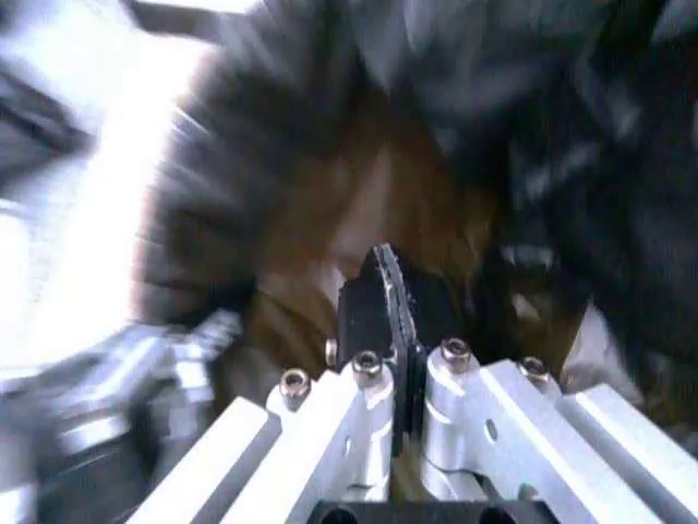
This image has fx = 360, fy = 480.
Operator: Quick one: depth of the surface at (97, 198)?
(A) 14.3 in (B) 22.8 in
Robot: (B)
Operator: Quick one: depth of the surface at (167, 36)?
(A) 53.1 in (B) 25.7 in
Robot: (B)
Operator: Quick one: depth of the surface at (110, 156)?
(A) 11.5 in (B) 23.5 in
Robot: (B)
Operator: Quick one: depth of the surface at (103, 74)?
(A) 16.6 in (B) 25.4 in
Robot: (B)
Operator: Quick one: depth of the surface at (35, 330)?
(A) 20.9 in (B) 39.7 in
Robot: (A)
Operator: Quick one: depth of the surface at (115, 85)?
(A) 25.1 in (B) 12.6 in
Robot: (A)
